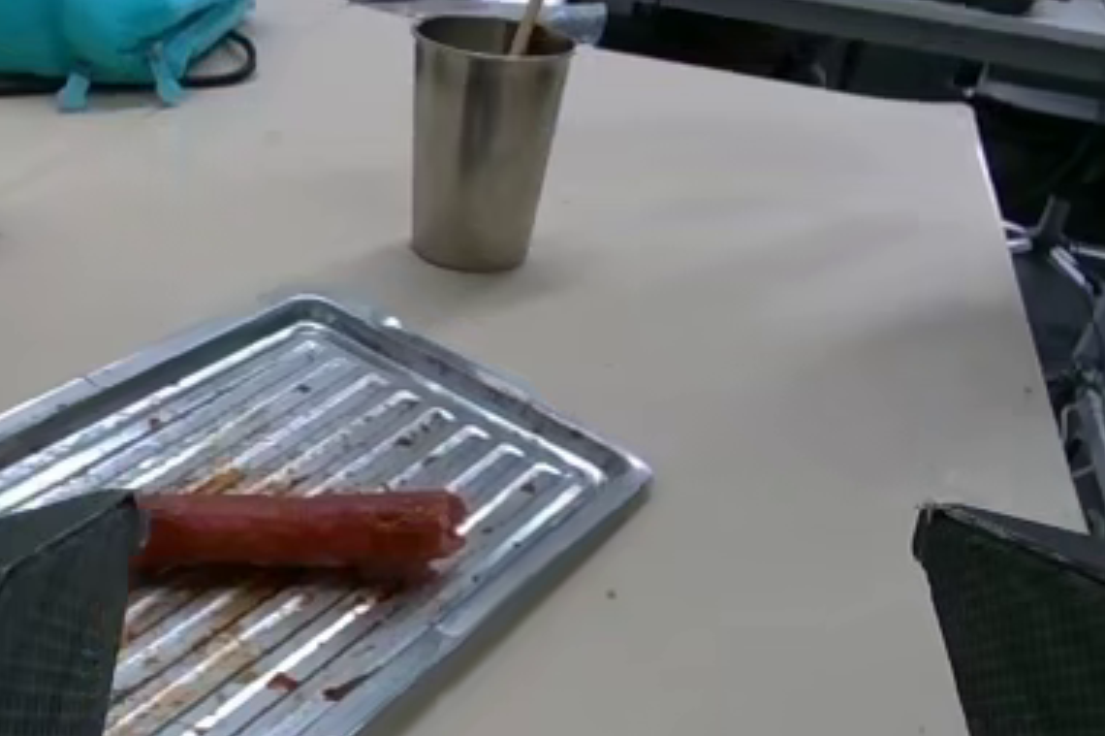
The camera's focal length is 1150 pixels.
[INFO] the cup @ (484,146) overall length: 10.0 cm
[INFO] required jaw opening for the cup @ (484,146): 5.4 cm
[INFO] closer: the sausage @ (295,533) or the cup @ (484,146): The sausage
